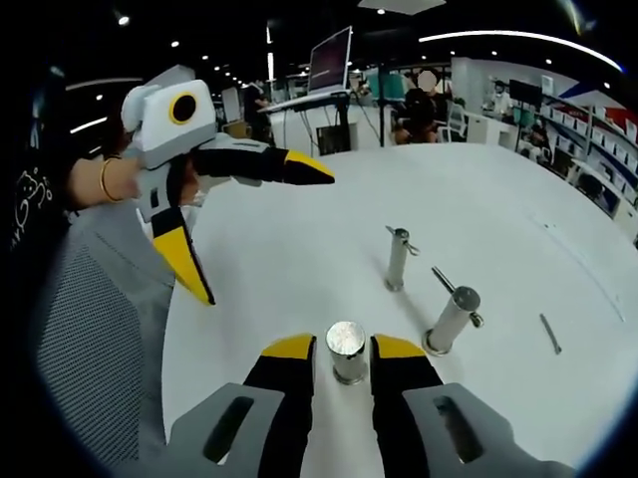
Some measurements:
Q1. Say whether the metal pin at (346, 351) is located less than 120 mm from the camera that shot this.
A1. yes

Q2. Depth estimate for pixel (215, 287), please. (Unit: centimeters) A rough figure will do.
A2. It's roughly 22 cm from the lens.

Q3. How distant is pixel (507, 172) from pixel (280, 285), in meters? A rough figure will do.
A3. Estimated: 0.64 m.

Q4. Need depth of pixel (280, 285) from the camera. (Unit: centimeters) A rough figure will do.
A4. 21 cm from the camera.

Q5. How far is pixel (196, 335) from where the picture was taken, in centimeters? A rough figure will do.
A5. It's about 17 cm away.

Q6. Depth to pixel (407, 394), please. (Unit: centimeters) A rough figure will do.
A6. The camera is 5 cm from pixel (407, 394).

